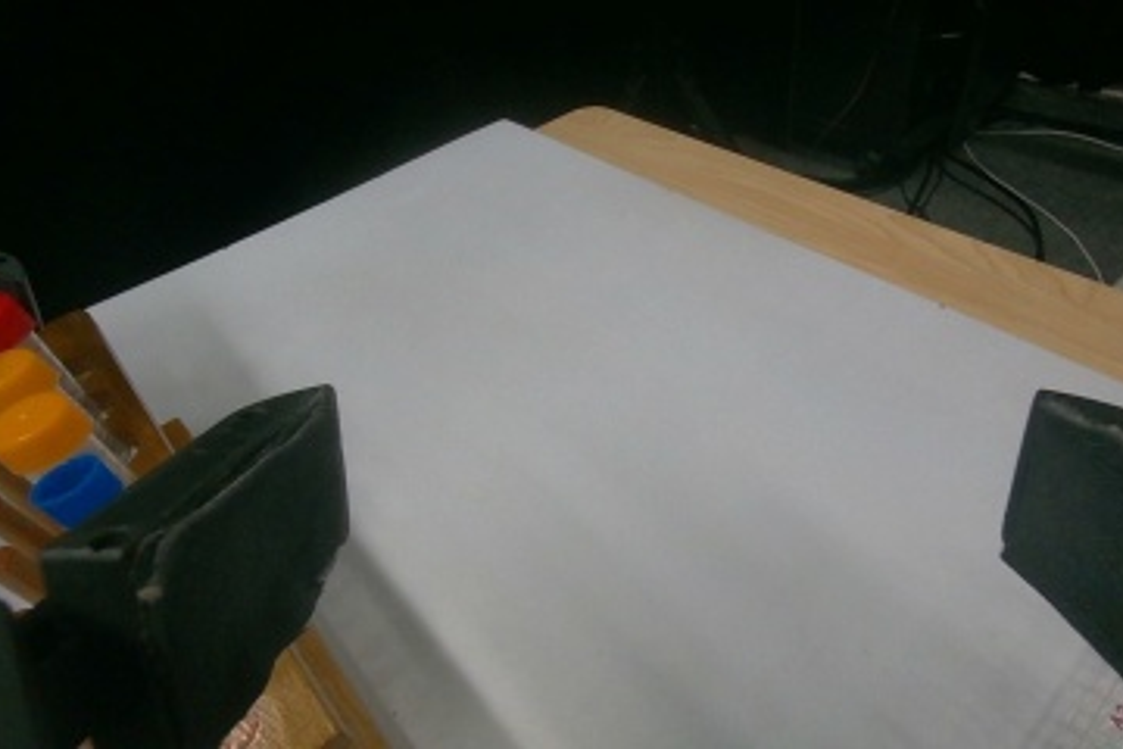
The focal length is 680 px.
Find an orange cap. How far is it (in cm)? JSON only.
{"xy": [38, 432], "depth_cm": 17.4}
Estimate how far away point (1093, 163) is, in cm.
158.6
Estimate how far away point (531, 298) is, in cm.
40.2
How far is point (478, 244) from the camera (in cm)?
45.0
